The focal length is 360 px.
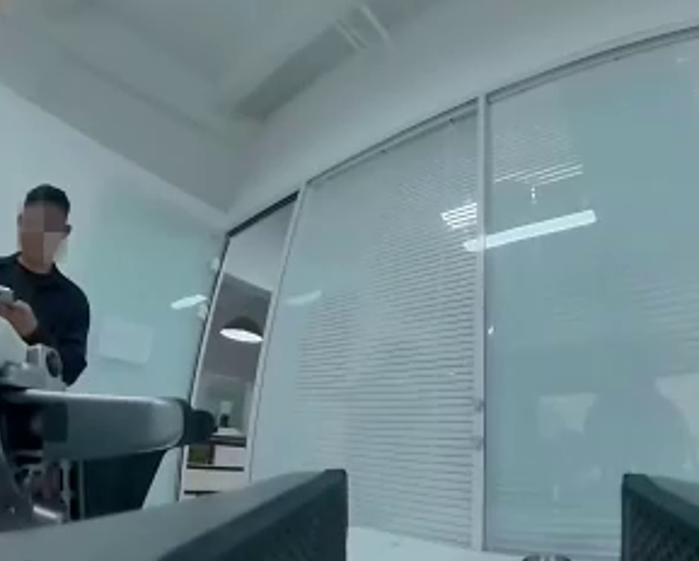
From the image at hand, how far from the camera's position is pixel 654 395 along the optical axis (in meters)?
0.572

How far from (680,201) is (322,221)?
4.850ft

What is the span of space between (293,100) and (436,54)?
57.90 inches

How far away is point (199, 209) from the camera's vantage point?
2659mm

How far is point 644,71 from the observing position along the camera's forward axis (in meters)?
0.844

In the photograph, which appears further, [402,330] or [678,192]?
[402,330]

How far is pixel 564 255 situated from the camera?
2.797 ft

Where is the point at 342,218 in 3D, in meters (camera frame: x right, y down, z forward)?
(-0.037, -0.276, 1.686)

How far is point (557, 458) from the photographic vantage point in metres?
0.684

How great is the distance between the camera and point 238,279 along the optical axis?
2.457m

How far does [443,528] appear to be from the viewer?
814mm

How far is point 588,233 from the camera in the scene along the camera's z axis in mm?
820

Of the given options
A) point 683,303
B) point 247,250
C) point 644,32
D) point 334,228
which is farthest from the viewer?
point 247,250

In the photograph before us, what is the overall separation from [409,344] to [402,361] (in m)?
0.058

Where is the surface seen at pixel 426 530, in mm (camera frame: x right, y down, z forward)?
(165, 670, 845)

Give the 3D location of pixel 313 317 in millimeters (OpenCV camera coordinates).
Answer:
(-151, 152, 1551)

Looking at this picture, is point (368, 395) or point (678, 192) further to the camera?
point (368, 395)

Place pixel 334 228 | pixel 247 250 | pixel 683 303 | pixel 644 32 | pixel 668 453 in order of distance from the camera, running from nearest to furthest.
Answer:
pixel 668 453 < pixel 683 303 < pixel 644 32 < pixel 334 228 < pixel 247 250

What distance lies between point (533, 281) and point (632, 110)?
648 millimetres

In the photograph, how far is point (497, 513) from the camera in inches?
29.00

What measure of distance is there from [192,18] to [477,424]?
3093mm

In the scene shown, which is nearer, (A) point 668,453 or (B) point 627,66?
(A) point 668,453

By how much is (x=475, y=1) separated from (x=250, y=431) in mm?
2475
